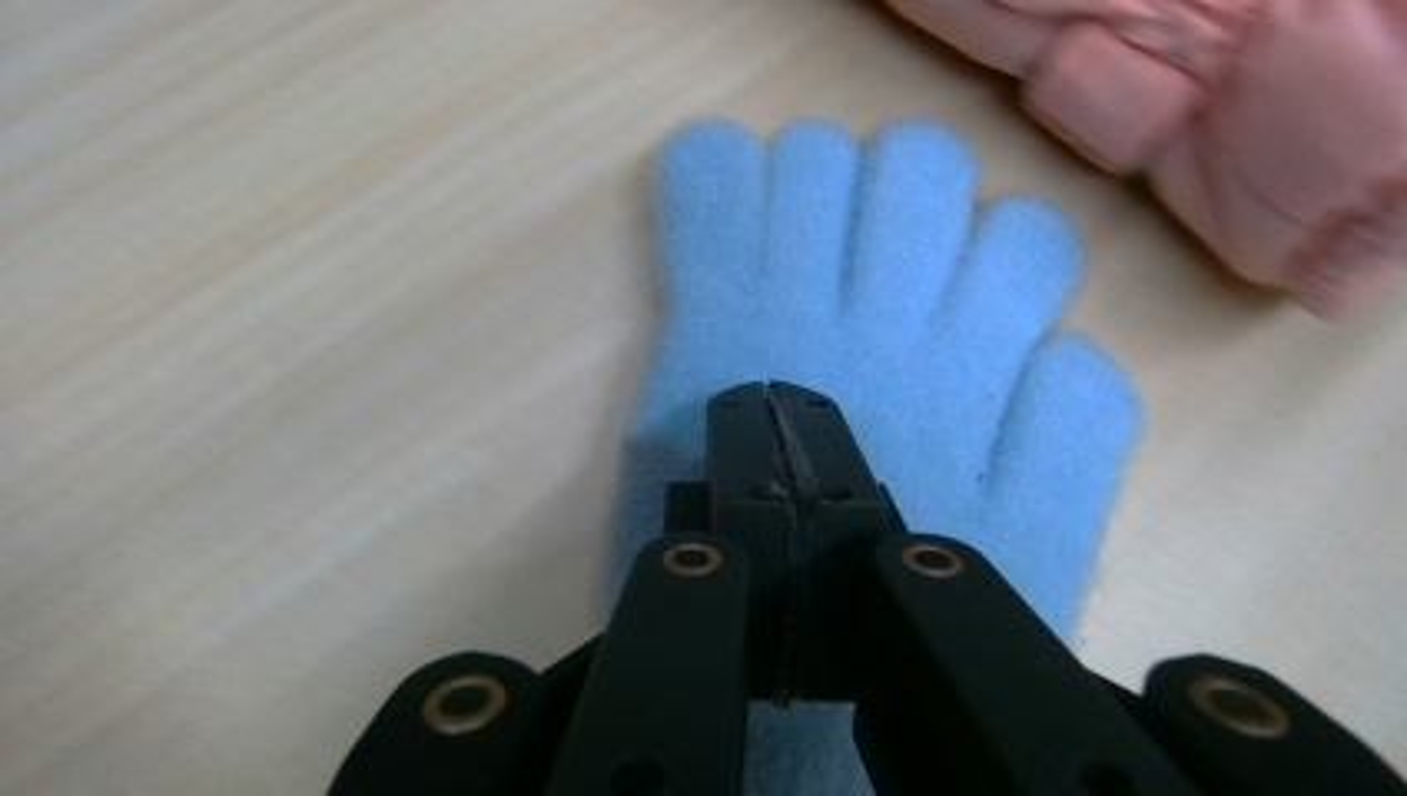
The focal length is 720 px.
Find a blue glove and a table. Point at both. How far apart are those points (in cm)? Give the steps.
Blue glove: at (881, 313), depth ≈ 10.9 cm
Table: at (300, 250), depth ≈ 12.6 cm
Offset in the image plane ≈ 9.9 cm
Depth offset = 12.6 - 10.9 = 1.7 cm
Total distance = √(offset in the image plane² + depth offset²) = √(9.9² + 1.7²) = 10.0 cm
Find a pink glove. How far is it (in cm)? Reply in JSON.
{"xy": [1196, 114], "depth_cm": 10.8}
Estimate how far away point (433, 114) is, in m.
0.136
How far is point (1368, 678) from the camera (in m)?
0.113
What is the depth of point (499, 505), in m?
0.114
